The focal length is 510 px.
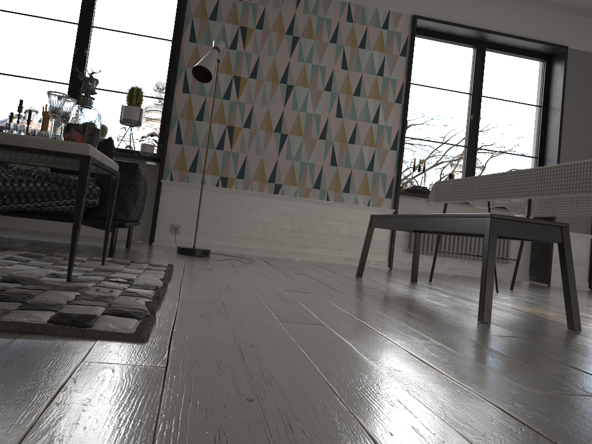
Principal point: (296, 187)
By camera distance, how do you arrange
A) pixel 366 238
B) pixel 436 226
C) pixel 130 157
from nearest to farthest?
pixel 436 226 → pixel 366 238 → pixel 130 157

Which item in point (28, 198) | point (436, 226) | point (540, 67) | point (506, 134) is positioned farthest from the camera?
point (506, 134)

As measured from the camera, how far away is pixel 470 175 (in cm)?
556

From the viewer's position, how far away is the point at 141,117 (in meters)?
4.72

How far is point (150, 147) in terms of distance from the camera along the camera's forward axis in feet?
15.4

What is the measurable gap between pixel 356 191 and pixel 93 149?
11.4 ft

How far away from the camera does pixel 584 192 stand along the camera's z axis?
246cm

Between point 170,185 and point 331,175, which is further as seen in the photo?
point 331,175

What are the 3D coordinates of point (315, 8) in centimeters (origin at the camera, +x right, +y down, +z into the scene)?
(19, -178, 511)

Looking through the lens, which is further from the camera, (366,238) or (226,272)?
(366,238)

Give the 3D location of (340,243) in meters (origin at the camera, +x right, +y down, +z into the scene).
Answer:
(0.44, 0.55, 5.02)

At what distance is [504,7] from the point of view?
18.1ft

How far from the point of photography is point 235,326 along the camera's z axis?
4.77 ft

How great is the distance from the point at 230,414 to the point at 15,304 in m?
0.80

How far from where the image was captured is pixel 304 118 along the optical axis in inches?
198

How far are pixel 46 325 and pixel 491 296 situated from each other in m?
1.68

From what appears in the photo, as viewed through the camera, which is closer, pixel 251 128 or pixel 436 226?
pixel 436 226

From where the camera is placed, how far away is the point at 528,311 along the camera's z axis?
2735 millimetres

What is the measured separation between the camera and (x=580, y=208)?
3.56 metres

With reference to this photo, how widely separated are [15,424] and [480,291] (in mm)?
1871

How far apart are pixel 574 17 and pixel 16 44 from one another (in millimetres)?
35792

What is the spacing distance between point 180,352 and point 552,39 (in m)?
5.82

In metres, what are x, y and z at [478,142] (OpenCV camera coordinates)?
(14.16, -3.45, 39.59)
